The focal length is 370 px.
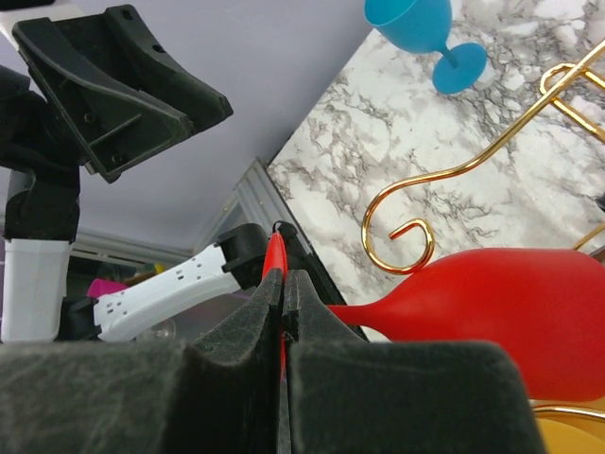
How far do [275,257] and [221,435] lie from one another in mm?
123

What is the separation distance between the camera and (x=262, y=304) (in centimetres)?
10.3

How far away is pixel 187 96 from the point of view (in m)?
0.25

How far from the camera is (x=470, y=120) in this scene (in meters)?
0.48

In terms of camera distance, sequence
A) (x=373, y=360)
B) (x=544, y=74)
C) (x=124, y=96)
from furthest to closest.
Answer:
(x=544, y=74) > (x=124, y=96) > (x=373, y=360)

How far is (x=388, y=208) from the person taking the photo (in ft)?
1.76

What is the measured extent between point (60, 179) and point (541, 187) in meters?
0.49

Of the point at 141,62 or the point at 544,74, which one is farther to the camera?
the point at 544,74

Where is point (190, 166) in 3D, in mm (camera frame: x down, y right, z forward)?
(-123, -227, 740)

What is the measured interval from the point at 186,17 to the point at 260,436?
0.63m

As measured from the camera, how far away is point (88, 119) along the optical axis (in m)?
0.24

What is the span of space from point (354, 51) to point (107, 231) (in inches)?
24.03

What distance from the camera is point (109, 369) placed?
0.03 metres

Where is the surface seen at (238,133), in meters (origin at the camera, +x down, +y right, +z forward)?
(-0.187, -0.129, 0.734)

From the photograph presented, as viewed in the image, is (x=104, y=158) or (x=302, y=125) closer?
(x=104, y=158)

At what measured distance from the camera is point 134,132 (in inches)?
9.31

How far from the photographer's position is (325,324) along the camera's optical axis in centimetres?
8.9

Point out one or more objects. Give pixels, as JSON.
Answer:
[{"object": "red wine glass", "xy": [492, 317]}, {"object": "wine glass rack", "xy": [429, 238]}]
